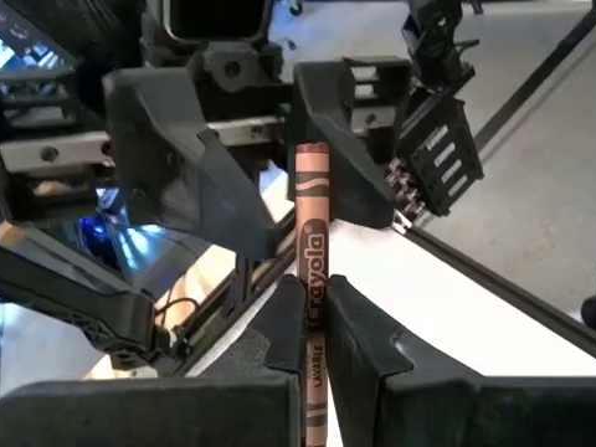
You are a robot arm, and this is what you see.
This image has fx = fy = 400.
depth gap the spot at pixel (352, 37) vs the spot at pixel (513, 222)	147.0 cm
excess range of the spot at pixel (517, 80) relative to the spot at pixel (487, 370)	166.2 cm
more remote of the spot at pixel (322, 224) and the spot at pixel (472, 301)	the spot at pixel (472, 301)
distance between the spot at pixel (119, 85) and the spot at pixel (487, 370)	39.8 cm
the spot at pixel (119, 85) depth	15.5 cm
